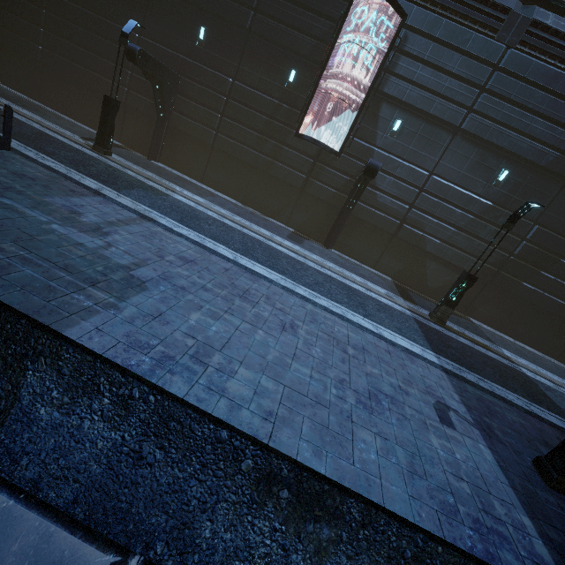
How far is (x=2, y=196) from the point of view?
6.21 metres

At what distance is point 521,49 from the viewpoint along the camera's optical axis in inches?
520

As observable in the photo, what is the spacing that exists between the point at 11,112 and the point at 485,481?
14.6 metres

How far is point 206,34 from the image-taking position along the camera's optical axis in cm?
1538

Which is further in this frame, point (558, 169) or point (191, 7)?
point (191, 7)

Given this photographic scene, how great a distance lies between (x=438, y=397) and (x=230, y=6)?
1979 centimetres

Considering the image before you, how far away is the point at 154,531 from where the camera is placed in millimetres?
3166

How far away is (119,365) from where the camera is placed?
3.76m

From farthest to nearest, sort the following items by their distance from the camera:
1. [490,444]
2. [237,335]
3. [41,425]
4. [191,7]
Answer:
[191,7] > [490,444] > [237,335] > [41,425]

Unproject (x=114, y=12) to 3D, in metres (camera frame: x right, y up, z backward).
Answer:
(-9.50, 15.23, -15.95)

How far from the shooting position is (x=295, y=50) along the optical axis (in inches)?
576

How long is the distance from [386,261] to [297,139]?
28.8 feet

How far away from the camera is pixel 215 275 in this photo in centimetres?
728

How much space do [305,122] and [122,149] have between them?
10.7 meters

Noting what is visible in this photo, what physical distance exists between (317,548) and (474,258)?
16886mm

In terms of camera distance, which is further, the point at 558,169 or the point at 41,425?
the point at 558,169

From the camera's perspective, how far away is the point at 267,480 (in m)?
3.61

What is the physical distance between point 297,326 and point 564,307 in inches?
697

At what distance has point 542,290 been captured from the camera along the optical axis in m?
15.8

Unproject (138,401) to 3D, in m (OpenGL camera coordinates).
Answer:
(-1.90, -1.56, -3.72)

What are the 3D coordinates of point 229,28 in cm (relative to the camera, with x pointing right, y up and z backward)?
(-280, 1355, -1508)

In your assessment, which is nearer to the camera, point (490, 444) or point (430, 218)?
point (490, 444)

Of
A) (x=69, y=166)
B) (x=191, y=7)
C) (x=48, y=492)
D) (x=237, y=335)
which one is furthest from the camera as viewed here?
(x=191, y=7)
